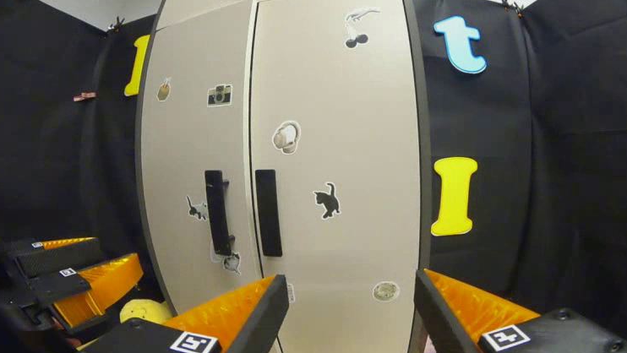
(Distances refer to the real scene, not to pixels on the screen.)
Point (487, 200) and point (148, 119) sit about 0.99 m from each other.
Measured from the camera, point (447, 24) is 0.79 m away.
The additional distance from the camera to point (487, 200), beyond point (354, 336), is 0.38 m.
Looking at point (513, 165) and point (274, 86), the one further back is point (513, 165).
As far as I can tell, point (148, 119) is 0.43 m from the camera.
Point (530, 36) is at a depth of 0.70 m.
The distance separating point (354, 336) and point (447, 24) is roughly 1.15 m.
